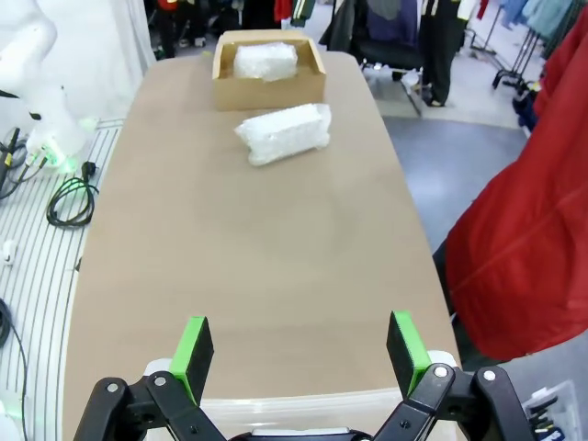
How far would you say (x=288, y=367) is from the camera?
426mm

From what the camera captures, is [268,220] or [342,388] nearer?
[342,388]

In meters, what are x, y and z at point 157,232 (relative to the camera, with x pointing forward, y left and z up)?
(0.533, 0.231, -0.008)

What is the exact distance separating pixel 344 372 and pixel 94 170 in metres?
0.77

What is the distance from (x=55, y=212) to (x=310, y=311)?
693mm

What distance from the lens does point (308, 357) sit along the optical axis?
1.426 feet

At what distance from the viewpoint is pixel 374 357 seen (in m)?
0.44

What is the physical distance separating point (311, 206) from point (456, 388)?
497 mm

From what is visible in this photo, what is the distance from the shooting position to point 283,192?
0.59 m

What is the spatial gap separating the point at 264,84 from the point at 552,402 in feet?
5.71

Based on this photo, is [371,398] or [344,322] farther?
[344,322]

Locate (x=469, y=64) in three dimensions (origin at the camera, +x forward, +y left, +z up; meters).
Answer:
(2.834, -1.819, 1.689)

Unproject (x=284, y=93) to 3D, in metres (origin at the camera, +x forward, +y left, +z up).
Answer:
(0.693, 0.022, 0.295)

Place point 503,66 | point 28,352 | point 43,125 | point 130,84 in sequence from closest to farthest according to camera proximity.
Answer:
point 28,352 → point 43,125 → point 130,84 → point 503,66

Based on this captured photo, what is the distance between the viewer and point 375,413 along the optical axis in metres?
0.38

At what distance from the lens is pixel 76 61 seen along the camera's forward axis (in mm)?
1452

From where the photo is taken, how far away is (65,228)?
0.68 meters

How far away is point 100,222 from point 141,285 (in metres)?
0.16

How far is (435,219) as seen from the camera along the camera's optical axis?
5.621 ft

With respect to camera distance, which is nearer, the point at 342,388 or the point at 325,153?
the point at 342,388

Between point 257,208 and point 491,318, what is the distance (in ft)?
1.57

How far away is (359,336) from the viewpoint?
454 mm

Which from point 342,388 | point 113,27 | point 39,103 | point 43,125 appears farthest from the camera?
point 113,27
